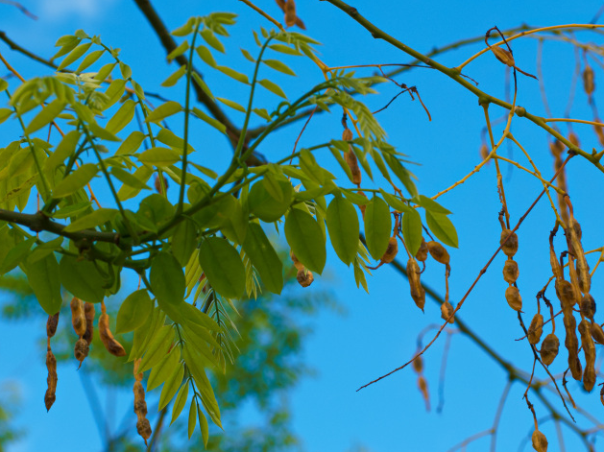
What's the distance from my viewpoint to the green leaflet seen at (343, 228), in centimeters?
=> 57.8
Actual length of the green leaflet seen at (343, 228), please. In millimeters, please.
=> 37
